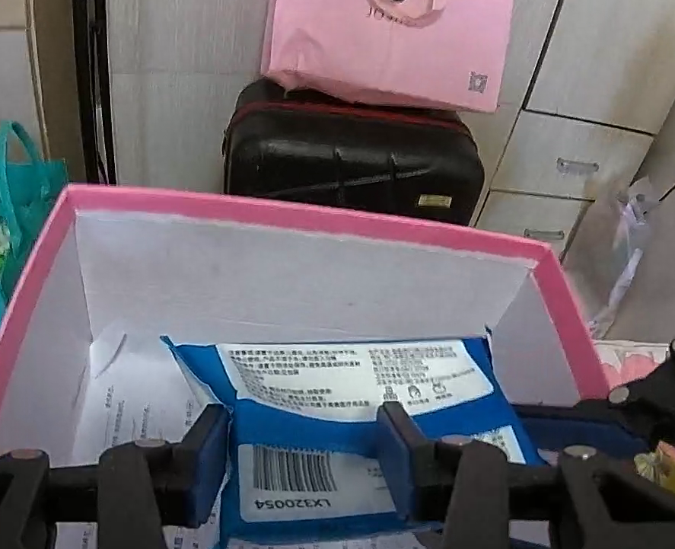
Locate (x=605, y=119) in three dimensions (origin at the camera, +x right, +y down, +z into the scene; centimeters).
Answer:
(52.1, -30.0, 98.6)

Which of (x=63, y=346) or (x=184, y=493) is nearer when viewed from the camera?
(x=184, y=493)

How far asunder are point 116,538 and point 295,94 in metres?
0.755

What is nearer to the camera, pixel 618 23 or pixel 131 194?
pixel 131 194

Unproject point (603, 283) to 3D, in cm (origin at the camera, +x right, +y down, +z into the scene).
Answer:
(56.5, 1.7, 111.2)

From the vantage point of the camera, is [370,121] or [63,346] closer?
[63,346]

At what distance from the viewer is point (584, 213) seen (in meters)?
1.148

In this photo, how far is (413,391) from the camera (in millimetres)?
180

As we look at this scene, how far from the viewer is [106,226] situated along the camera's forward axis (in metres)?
0.210

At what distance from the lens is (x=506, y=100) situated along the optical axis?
3.061 feet

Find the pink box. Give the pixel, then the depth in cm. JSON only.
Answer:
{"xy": [294, 212], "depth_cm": 21.6}

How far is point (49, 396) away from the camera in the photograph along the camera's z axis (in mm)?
190

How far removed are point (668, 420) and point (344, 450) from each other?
93 mm

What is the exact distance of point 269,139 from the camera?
704 millimetres

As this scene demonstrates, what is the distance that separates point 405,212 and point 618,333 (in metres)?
0.674

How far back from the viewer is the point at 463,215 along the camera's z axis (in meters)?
0.795

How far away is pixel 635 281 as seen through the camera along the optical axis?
109.3cm

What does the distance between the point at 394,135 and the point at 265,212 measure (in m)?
0.562
